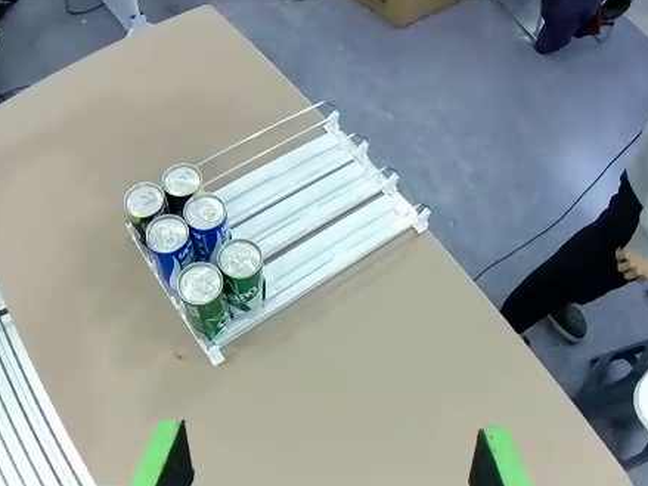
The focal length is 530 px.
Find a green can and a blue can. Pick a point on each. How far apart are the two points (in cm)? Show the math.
Green can: pixel (200, 281), depth: about 58.1 cm
Blue can: pixel (207, 216), depth: about 61.4 cm
Offset in the image plane: about 7.7 cm
Depth offset = 61.4 - 58.1 = 3.3 cm
Total distance = sqrt(offset in the image plane^2 + depth offset^2) = sqrt(7.7^2 + 3.3^2) = 8.4 cm
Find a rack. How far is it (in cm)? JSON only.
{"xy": [318, 209], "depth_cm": 78.9}
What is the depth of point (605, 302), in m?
1.80
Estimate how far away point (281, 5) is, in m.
2.25
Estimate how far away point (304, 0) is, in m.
2.28
